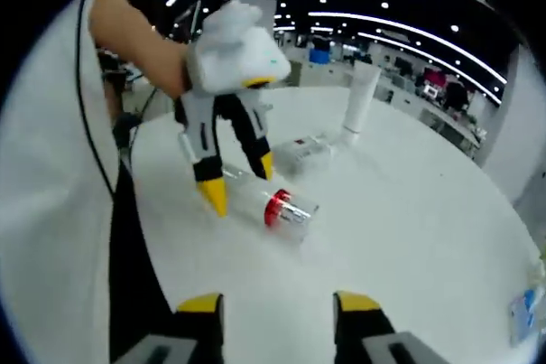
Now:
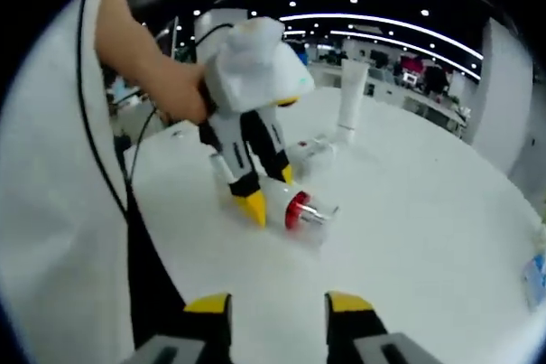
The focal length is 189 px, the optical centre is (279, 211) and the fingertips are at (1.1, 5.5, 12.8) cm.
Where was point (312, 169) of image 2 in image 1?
[306, 168]
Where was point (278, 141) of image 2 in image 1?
[259, 127]
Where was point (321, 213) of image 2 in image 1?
[301, 211]
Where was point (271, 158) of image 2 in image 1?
[250, 145]
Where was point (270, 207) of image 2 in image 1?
[247, 200]
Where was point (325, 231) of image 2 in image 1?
[305, 230]
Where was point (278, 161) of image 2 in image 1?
[258, 148]
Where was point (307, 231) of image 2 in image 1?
[287, 229]
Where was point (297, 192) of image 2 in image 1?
[279, 188]
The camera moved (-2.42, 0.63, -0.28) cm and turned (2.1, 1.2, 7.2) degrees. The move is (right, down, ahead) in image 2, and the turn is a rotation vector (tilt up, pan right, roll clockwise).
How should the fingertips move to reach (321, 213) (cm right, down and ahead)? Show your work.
Same point in image 1: (301, 211)
Lens distortion: small
Corrected for the turn = (301, 211) rotated by (-2.1, -1.2, -7.2) degrees = (297, 215)
Disparity in x = 297 - 321 = -24 px
Pixels from centre = 297 - 279 = 18 px
Depth = (focal length * move right - pixels from centre * move ahead) / disparity = (189 * (-2.42) - 18 * (-0.28)) / (-24) = (-457.38 - (-5.04)) / (-24) = -452.34 / (-24) = 18.8 cm
Right of the camera = (x - centre x) * depth / focal length = (321 - 279) * 18.8 / 189 = 4.2 cm
Down from the camera = (y - centre y) * depth / focal length = (213 - 211) * 18.8 / 189 = 0.2 cm
From the fingertips = (right, down, depth) - fingertips = (4.2, 0.2, 18.8) - (1.1, 5.5, 12.8) = (3.1, -5.3, 6.0) cm
If I closed now, would that point be between the fingertips? no
